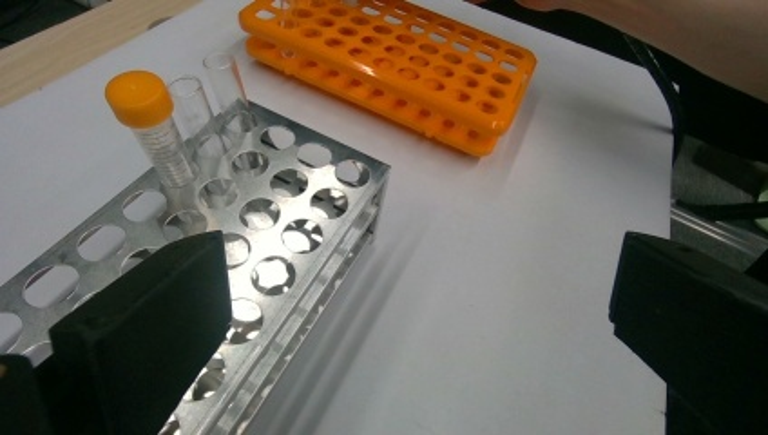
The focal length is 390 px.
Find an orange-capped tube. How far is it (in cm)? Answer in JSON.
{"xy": [136, 95], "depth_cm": 14.6}
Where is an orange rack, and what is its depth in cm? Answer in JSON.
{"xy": [388, 55], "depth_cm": 32.3}
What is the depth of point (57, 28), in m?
0.387
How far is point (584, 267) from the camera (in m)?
0.290
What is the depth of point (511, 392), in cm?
23.0
